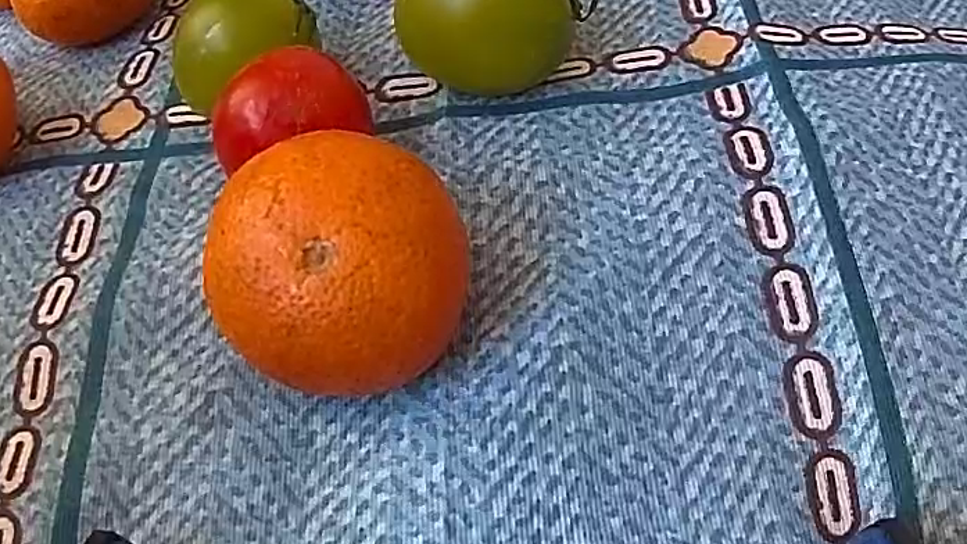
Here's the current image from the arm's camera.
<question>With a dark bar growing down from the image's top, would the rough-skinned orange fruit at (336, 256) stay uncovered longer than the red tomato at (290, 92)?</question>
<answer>yes</answer>
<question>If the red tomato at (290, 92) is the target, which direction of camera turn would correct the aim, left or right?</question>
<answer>left</answer>
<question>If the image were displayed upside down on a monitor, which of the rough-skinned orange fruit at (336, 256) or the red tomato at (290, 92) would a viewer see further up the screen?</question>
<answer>the rough-skinned orange fruit</answer>
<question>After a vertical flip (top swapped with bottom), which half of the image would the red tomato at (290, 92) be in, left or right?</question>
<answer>left</answer>
